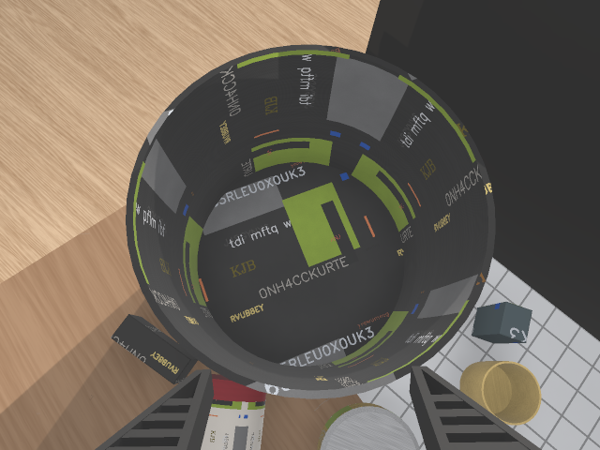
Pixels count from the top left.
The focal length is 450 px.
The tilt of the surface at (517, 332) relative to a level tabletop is 0 degrees.
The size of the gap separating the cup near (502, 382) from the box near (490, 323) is 0.7 in.
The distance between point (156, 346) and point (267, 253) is 5.1 in.
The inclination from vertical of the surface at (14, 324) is 90 degrees.
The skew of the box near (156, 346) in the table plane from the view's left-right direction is 34 degrees.
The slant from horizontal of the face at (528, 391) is 89 degrees.
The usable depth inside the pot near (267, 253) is 6.7 in.
